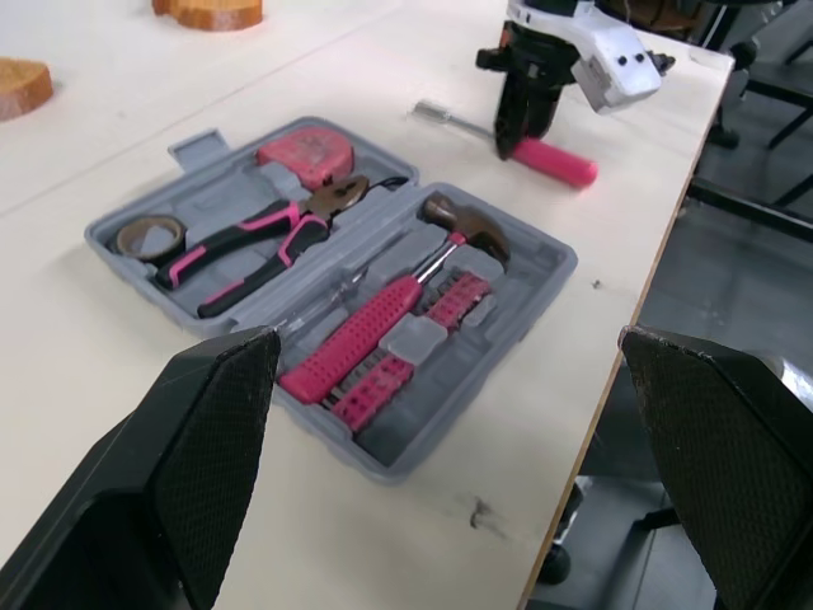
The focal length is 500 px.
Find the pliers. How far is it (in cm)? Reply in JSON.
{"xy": [306, 219], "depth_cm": 32.5}
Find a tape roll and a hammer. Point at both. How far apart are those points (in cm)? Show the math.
Tape roll: pixel (154, 240), depth ~ 31.1 cm
Hammer: pixel (357, 337), depth ~ 27.1 cm
Gap in the image plane ~ 14.4 cm
Depth gap = 31.1 - 27.1 = 4.0 cm
Distance = sqrt(gap in the image plane**2 + depth gap**2) = sqrt(14.4**2 + 4.0**2) = 14.9 cm
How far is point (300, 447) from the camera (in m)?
0.24
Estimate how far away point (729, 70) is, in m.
0.59
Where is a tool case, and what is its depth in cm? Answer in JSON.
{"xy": [379, 240], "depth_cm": 32.2}
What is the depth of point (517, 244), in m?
0.34
